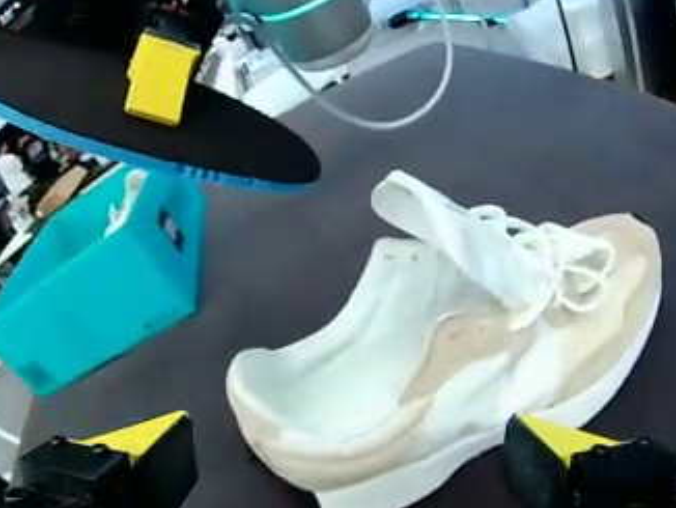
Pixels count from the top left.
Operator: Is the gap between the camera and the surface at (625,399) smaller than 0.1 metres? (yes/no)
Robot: No.
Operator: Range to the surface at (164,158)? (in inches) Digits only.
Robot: 5.0
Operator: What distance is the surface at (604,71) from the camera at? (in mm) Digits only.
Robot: 1711
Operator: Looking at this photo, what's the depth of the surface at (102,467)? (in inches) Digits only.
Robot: 2.5
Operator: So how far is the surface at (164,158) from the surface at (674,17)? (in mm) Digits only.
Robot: 2280
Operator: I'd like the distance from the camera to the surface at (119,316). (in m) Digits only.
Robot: 0.475
